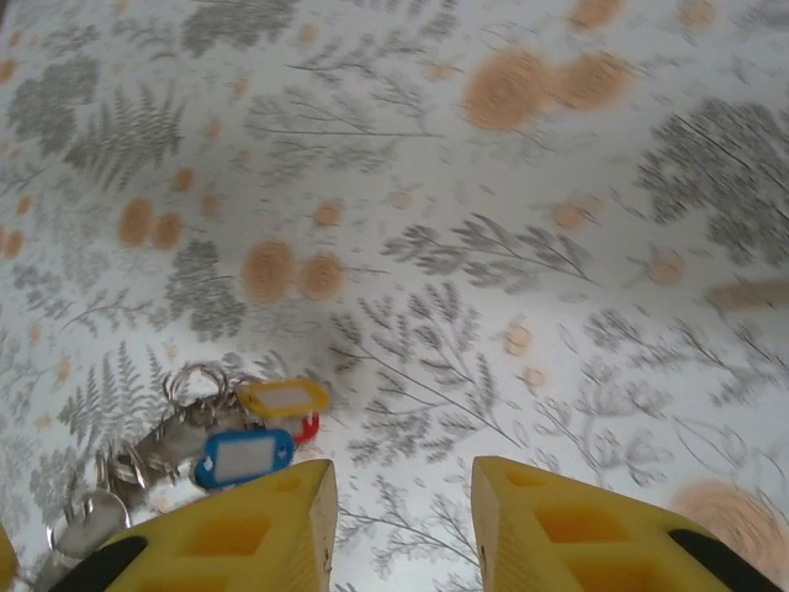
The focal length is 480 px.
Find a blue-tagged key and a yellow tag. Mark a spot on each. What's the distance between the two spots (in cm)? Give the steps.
Blue-tagged key: pixel (237, 456), depth ≈ 18.9 cm
Yellow tag: pixel (289, 397), depth ≈ 22.2 cm
Offset in the image plane ≈ 2.1 cm
Depth offset = 22.2 - 18.9 = 3.3 cm
Distance = √(offset in the image plane² + depth offset²) = √(2.1² + 3.3²) = 3.9 cm
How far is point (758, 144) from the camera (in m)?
0.195
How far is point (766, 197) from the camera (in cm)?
19.1
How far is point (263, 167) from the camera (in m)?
0.320
